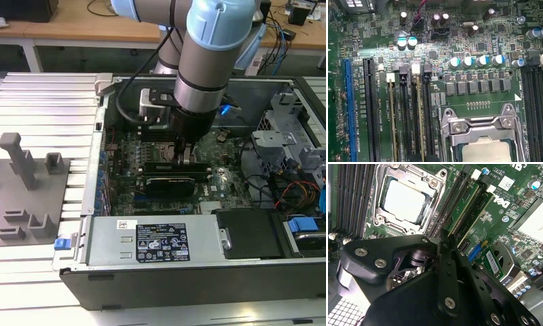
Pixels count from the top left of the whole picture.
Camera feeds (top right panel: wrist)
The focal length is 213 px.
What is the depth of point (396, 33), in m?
0.193
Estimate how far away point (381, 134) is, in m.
0.185
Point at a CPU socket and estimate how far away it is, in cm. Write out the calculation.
Pixel: (486, 161)
Opposite edges: (440, 156), (524, 149)
Span in pixels = √((524 - 440)² + (156 - 149)²) = 84 px
True span ≈ 7.7 cm
Distance from the camera = focal length · true span / span in pixels = 213 · 7.7 / 84 = 19.5 cm
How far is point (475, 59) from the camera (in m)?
0.196
